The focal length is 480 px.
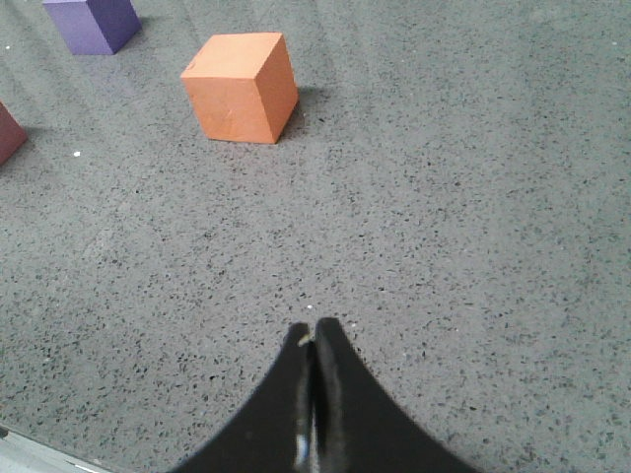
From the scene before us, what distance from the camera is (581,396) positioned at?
22.0cm

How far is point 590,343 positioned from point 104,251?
11.71 inches

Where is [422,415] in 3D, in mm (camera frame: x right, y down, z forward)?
(51, 89, 227)

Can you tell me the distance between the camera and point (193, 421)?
0.807 feet

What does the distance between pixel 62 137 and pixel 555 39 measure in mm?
432

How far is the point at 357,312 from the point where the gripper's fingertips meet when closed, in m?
0.155

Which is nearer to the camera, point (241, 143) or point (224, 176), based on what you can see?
point (224, 176)

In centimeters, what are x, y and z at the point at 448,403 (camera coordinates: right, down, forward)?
(6.3, 8.3, 22.8)

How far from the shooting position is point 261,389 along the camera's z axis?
0.083 m

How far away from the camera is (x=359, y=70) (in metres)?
0.425

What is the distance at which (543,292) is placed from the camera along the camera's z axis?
256mm

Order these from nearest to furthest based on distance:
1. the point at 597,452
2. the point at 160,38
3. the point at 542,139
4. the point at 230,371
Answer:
1. the point at 597,452
2. the point at 230,371
3. the point at 542,139
4. the point at 160,38

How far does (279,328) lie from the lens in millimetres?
271

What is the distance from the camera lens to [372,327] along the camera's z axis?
0.261 m

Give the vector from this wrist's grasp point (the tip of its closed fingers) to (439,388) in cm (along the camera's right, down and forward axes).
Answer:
(5.8, 4.6, 11.7)

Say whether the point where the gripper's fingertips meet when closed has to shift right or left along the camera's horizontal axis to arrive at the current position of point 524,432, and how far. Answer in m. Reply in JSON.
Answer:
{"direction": "right", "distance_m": 0.090}

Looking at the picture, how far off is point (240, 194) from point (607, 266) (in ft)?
0.759

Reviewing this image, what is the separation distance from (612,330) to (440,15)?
33.5cm

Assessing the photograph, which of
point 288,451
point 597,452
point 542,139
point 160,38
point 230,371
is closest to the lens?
point 288,451

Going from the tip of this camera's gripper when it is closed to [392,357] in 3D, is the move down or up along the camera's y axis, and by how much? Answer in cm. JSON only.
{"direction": "down", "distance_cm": 3.5}

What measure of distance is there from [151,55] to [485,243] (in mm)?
405

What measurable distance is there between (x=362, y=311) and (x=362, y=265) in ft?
0.104

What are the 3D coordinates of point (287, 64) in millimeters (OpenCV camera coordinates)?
(-19, -126, 382)

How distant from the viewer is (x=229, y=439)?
0.069m

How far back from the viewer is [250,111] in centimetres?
36.1

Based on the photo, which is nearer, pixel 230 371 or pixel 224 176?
pixel 230 371
